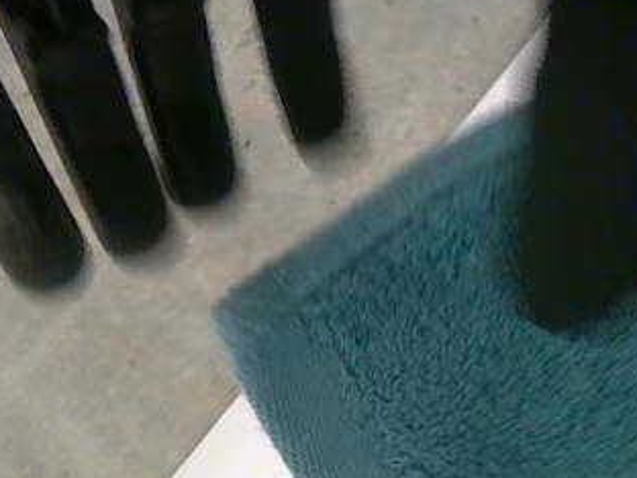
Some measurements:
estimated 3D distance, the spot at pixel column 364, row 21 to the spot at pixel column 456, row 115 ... 8.7 centimeters
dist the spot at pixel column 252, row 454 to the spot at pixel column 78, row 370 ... 13.9 centimeters
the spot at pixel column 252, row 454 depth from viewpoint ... 43.6 centimeters
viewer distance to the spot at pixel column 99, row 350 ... 50.5 centimeters
